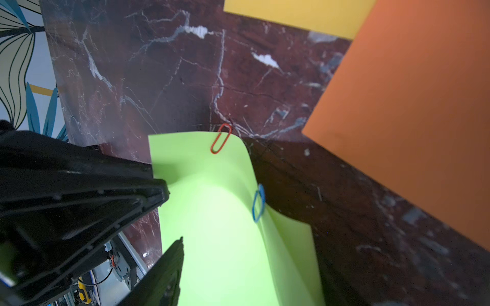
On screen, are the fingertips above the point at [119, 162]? no
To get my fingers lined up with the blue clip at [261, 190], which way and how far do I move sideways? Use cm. right by 1.1 cm
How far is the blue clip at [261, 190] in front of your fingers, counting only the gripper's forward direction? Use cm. 1.9 cm
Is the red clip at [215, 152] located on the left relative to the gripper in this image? yes
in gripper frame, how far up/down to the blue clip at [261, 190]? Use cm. up by 2.2 cm
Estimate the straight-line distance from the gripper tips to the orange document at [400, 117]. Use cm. 9.0 cm
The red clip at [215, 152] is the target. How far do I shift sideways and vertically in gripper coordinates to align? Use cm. left by 1.8 cm; up by 3.6 cm
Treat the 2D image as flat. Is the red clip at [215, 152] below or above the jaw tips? above
